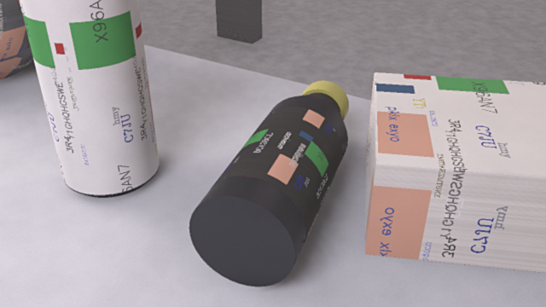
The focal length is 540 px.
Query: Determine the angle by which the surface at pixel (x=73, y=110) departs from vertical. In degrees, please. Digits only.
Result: 0
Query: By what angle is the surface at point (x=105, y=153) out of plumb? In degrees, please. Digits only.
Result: 0
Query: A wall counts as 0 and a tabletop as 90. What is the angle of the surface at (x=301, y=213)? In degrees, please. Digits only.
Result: 25
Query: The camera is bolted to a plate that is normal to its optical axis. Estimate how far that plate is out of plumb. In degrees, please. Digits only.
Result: 32
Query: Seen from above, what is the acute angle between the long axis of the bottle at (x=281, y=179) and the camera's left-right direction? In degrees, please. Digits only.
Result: 71
